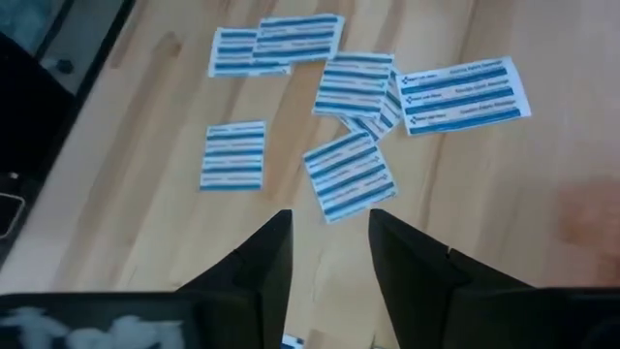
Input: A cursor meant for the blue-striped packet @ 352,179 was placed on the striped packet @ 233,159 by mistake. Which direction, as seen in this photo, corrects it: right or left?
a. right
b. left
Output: a. right
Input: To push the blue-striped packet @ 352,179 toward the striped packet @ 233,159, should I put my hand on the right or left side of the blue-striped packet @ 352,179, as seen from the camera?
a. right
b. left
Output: a. right
